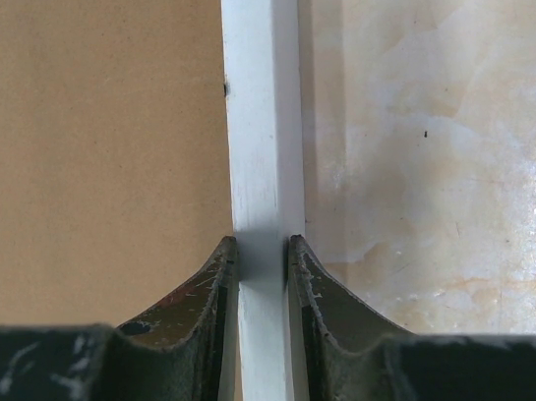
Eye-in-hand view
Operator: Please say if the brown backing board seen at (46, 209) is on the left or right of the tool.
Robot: left
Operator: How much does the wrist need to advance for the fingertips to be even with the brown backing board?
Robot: about 39 mm
